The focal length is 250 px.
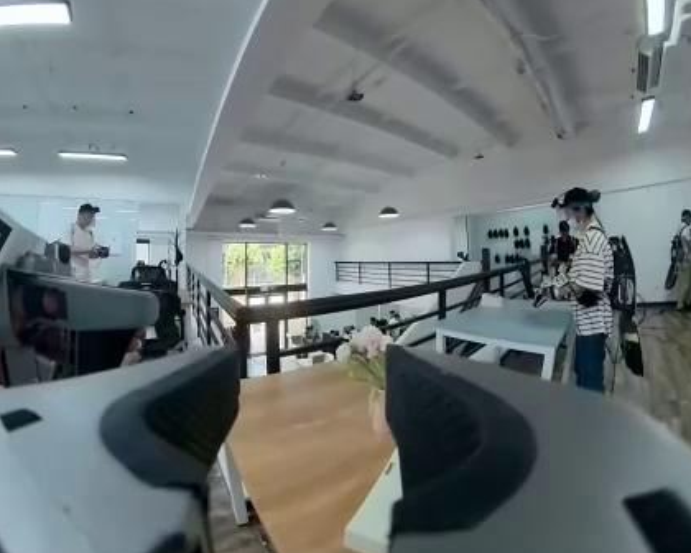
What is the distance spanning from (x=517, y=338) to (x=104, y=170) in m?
6.880

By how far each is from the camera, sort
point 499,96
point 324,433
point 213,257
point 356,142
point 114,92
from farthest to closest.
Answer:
1. point 213,257
2. point 356,142
3. point 499,96
4. point 114,92
5. point 324,433

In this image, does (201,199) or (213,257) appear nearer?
(201,199)

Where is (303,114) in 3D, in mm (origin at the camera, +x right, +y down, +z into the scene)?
(-688, -2822, 3689)

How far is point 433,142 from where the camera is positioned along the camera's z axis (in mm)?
5117

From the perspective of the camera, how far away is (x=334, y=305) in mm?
1340

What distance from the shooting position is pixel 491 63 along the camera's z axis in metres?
2.355

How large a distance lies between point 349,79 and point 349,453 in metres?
3.958

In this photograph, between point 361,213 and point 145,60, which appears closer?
point 145,60

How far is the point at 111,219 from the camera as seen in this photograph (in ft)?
11.698

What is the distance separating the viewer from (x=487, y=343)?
4.741ft

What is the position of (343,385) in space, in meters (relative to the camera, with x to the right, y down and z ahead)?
(-0.003, 0.420, 0.942)

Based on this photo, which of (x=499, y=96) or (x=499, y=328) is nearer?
(x=499, y=328)

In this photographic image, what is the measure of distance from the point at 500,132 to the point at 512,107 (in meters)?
0.913

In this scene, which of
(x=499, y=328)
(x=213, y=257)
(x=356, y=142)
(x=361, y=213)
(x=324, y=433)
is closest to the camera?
(x=324, y=433)

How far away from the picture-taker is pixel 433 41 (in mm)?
2076

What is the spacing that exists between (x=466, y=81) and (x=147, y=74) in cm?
460.5

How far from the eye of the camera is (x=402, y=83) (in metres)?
3.000

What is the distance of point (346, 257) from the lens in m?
7.856

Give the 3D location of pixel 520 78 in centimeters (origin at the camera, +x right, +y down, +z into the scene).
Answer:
(245.3, -245.2, 231.4)

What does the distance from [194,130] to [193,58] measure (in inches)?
80.50

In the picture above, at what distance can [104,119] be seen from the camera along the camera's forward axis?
2550 millimetres

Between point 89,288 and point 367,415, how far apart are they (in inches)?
31.39
